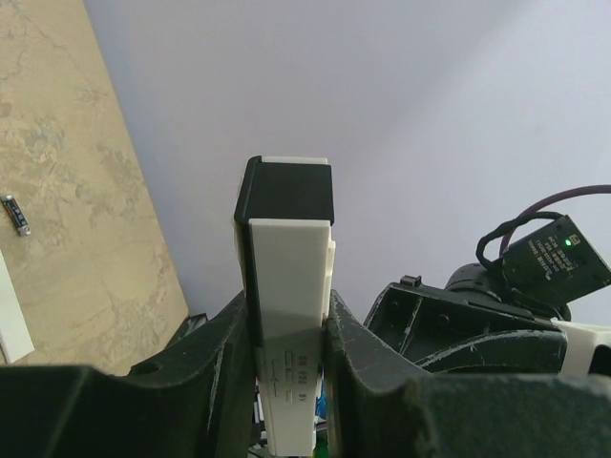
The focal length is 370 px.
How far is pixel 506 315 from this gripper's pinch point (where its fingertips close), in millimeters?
133

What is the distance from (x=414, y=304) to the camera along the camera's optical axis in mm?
225

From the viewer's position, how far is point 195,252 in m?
0.754

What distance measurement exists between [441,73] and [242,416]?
73.2 cm

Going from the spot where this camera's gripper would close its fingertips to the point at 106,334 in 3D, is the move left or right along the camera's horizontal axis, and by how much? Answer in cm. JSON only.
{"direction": "left", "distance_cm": 25.1}

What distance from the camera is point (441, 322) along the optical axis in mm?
219

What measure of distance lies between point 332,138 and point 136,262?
16.19 inches

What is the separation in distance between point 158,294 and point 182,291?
0.144 m

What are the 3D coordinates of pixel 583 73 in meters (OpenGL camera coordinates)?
(0.511, 0.297, -0.691)

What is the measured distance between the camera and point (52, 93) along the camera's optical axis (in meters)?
0.478

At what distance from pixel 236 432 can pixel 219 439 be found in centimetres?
2.0

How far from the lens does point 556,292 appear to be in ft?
0.851

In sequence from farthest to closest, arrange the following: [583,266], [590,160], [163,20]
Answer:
[590,160] > [163,20] > [583,266]

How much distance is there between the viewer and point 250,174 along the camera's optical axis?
0.313ft

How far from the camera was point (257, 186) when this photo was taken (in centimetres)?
9.2

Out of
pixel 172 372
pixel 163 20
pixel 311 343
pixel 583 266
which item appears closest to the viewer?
pixel 172 372

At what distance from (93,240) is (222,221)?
28.1cm

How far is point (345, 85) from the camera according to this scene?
0.695 m

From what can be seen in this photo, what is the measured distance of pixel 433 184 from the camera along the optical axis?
2.404 ft

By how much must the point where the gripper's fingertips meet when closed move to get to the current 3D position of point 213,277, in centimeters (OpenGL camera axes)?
(-19.4, -6.9, -61.8)

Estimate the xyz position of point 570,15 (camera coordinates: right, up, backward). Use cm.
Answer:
(47.1, 39.4, -67.1)

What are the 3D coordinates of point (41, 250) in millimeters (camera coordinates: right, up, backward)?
(-290, -20, -395)

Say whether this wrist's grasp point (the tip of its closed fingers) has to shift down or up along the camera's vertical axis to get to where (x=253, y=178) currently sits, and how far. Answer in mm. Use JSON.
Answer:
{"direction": "up", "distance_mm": 38}

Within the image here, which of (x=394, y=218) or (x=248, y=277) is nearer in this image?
(x=248, y=277)

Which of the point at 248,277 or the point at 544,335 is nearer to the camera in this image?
the point at 248,277

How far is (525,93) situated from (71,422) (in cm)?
83.8

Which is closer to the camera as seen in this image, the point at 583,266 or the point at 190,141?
the point at 583,266
